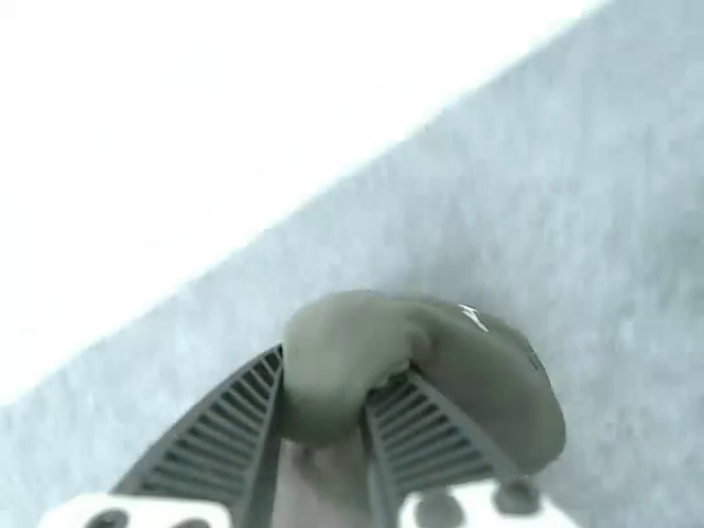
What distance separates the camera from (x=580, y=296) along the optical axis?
1.252 ft

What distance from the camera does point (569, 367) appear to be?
0.358 meters

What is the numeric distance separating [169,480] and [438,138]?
1.504 ft

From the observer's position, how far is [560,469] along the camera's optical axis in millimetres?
327

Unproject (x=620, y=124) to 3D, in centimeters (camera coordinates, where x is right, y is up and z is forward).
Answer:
(24.4, 12.6, 45.0)

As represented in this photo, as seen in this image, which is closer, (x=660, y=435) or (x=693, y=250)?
(x=660, y=435)

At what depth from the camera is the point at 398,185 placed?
47.9cm

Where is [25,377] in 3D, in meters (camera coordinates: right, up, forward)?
(-0.296, -0.103, 0.454)

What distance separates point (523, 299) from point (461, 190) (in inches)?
4.75

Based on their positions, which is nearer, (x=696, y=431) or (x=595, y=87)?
(x=696, y=431)

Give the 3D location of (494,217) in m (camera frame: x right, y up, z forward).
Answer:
(0.127, 0.041, 0.435)

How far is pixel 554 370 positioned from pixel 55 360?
1.414ft

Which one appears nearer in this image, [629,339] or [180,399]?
[629,339]

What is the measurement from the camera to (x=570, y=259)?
1.309 feet

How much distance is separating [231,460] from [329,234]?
1.268 ft

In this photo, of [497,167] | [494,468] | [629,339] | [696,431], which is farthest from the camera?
[497,167]

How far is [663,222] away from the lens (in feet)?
1.296

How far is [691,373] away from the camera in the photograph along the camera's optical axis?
0.336m

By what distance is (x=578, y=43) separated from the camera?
1.678 feet

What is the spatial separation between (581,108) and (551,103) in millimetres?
27

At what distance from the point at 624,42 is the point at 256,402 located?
54.9 cm

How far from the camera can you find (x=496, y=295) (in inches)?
15.70

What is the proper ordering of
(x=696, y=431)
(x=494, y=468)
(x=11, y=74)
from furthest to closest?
(x=11, y=74)
(x=696, y=431)
(x=494, y=468)
